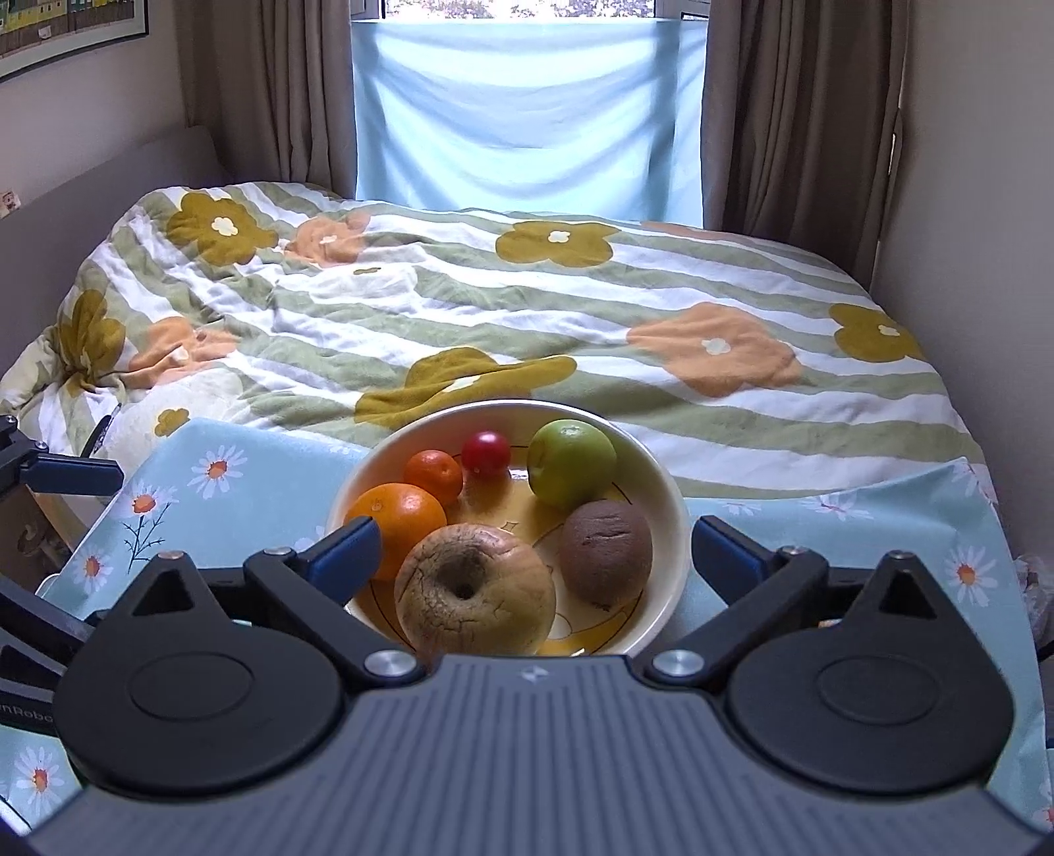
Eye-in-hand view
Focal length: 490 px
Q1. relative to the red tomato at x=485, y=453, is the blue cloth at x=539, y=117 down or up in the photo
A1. Up.

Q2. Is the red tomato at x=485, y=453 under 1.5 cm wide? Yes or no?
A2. No.

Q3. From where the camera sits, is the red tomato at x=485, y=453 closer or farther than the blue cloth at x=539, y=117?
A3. Closer.

